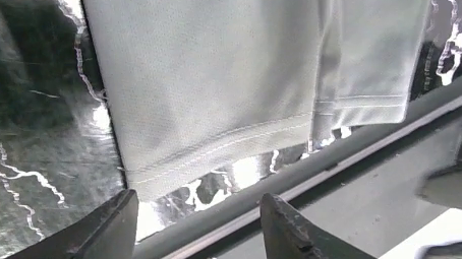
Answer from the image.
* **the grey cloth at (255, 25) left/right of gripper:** right
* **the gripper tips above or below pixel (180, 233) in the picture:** above
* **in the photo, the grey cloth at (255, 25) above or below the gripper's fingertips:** above
